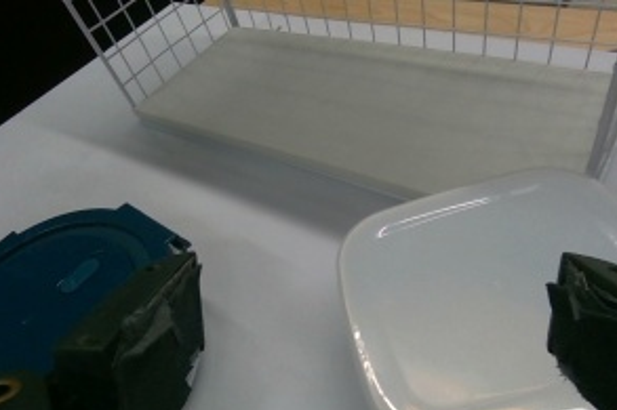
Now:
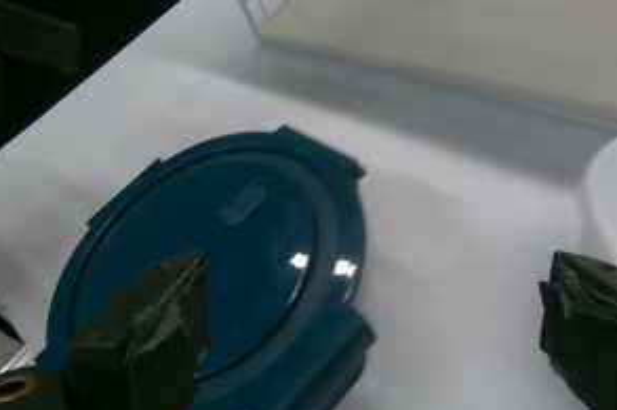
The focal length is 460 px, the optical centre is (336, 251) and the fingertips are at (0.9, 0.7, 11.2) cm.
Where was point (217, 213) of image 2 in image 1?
[56, 282]
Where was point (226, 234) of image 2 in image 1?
[61, 300]
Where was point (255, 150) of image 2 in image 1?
[97, 225]
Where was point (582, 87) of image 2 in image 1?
[383, 168]
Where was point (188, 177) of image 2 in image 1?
[35, 250]
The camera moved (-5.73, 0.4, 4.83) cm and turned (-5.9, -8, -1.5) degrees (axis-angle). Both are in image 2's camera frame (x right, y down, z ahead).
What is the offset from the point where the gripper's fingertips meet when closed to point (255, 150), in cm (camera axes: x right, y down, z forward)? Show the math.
Match in image 1: (97, 225)
Lens distortion: small
Corrected for the turn = (97, 225) rotated by (5.9, 8, 1.5) degrees = (173, 175)
Parallax in x = 173 − 255 = -82 px
Pixels from centre = 173 − 336 = -163 px
Depth = (focal length × move right − pixels from centre × move ahead) ÷ parallax = (460 × (-5.73) − (-163) × 4.83) ÷ (-82) = (-2635.8 − (-787.29)) ÷ (-82) = -1848.51 ÷ (-82) = 22.5 cm
Right of the camera = (x − centre x) × depth ÷ focal length = (255 − 336) × 22.5 ÷ 460 = -4.0 cm
Down from the camera = (y − centre y) × depth ÷ focal length = (150 − 251) × 22.5 ÷ 460 = -4.9 cm
Offset = (right, down, depth) − fingertips = (-4.0, -4.9, 22.5) − (0.9, 0.7, 11.2) = (-4.9, -5.6, 11.3) cm
Would the fingertips close on that exact spot? no
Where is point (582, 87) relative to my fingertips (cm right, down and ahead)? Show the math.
Match in image 1: (383, 168)
Lens distortion: small
Corrected for the turn = (383, 168) rotated by (5.9, 8, 1.5) degrees = (454, 117)
Parallax in x = 454 − 582 = -128 px
Pixels from centre = 454 − 336 = 118 px
Depth = (focal length × move right − pixels from centre × move ahead) ÷ parallax = (460 × (-5.73) − 118 × 4.83) ÷ (-128) = (-2635.8 − 569.94) ÷ (-128) = -3205.74 ÷ (-128) = 25.0 cm
Right of the camera ≈ 13.5 cm
Down from the camera ≈ -9.1 cm
Offset = (right, down, depth) − fingertips = (13.5, -9.1, 25.0) − (0.9, 0.7, 11.2) = (12.6, -9.8, 13.8) cm
Would the fingertips close on that exact spot? no
